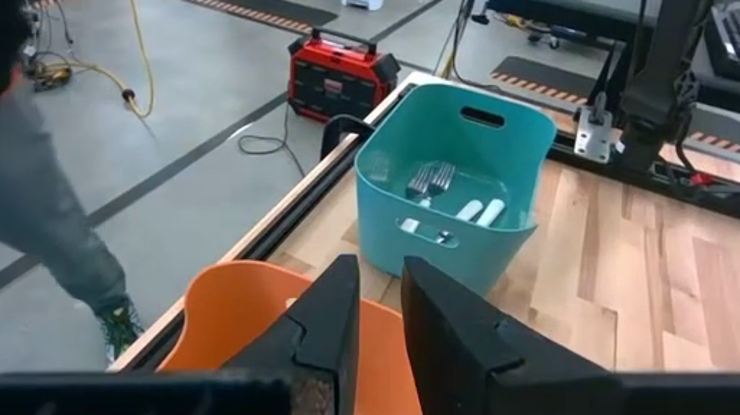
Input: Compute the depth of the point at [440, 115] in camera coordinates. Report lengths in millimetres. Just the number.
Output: 655
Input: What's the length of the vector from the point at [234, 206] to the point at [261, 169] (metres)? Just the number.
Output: 0.281
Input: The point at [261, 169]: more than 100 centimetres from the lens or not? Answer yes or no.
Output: Yes.
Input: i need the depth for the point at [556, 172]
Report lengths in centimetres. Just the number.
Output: 73.6
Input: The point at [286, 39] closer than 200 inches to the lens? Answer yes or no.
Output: Yes.
